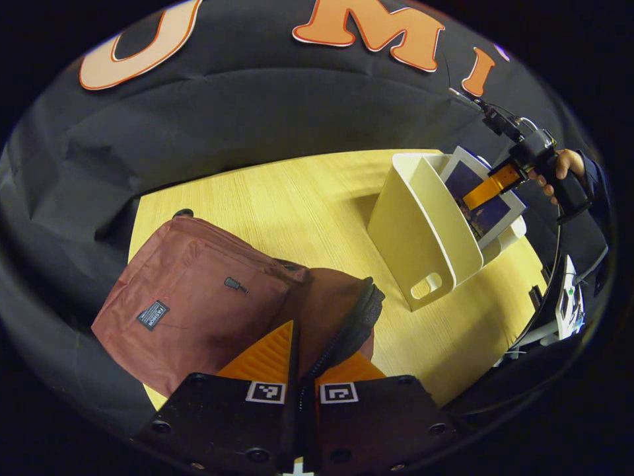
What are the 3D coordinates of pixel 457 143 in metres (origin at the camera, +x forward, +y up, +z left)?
(0.722, 0.489, -0.665)

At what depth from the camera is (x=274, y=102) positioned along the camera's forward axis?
331 mm

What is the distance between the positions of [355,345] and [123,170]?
1.818ft

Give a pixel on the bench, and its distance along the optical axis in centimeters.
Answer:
(304,205), 46.2 centimeters

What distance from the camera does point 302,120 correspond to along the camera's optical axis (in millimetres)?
405

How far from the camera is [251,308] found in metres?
0.27

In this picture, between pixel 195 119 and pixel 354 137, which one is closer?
pixel 195 119

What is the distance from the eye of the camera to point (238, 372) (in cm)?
7.4

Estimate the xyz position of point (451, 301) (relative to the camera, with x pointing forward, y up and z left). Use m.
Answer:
(0.374, -0.151, -0.296)

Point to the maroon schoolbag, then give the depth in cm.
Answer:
(192, 311), 23.8 cm

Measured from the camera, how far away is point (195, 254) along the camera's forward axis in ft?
0.89

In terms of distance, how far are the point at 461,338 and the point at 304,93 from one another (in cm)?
66.1

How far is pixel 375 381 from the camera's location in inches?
2.61

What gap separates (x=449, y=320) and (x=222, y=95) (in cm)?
66.5

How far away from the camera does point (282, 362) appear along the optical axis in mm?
88

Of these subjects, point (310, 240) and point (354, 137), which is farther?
point (354, 137)

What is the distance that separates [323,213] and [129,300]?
1.351 ft

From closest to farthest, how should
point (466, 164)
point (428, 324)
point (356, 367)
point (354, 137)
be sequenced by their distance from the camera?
point (356, 367) < point (466, 164) < point (428, 324) < point (354, 137)

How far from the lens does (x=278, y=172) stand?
511 mm
